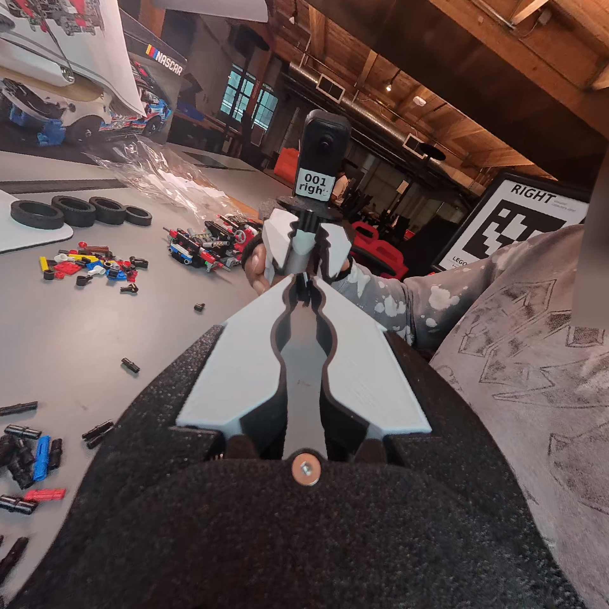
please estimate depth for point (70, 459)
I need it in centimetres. 15.2 centimetres
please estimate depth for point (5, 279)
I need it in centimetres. 22.6 centimetres
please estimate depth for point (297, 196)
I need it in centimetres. 29.3 centimetres
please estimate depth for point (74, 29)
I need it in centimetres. 23.8 centimetres
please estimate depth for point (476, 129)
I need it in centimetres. 458.0 centimetres
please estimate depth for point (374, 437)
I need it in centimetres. 6.2 centimetres
